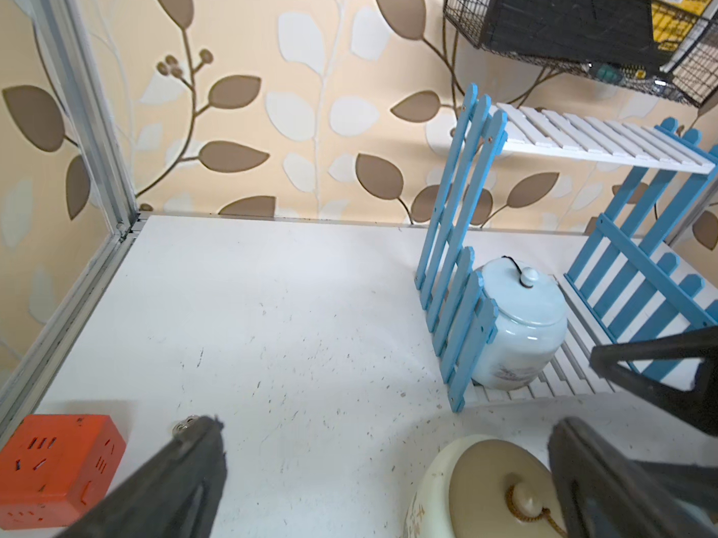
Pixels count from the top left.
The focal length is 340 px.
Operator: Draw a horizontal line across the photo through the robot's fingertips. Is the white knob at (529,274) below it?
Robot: No.
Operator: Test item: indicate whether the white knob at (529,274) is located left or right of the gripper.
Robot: Easy: right.
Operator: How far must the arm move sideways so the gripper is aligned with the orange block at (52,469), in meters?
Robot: 0.249 m to the left or so.
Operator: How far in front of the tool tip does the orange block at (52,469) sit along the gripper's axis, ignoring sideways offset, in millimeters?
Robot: 91 mm forward.
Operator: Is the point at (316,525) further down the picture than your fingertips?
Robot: Yes.
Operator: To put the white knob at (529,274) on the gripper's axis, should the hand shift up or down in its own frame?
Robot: Go down.
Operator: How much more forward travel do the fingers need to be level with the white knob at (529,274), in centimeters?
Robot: 25.7 cm.
